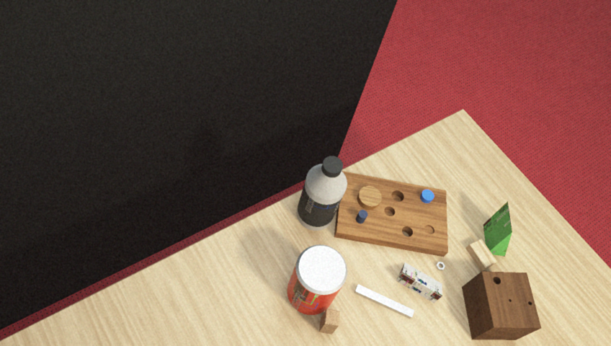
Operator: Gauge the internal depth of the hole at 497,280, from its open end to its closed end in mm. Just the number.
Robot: 14
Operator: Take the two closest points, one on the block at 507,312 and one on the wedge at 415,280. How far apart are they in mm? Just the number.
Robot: 34
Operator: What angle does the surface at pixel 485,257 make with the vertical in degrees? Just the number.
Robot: 89
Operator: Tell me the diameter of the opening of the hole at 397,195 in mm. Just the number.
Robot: 23
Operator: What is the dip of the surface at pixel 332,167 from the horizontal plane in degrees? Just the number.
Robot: 0
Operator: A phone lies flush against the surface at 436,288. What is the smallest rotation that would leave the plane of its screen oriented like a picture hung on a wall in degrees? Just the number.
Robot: 48
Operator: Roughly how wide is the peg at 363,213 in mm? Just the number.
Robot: 16
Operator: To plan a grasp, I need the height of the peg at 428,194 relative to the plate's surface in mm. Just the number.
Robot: 11
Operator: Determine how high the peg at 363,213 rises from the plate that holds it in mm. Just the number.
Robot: 22
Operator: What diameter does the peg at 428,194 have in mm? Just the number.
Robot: 22
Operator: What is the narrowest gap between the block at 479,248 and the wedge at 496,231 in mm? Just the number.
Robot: 4
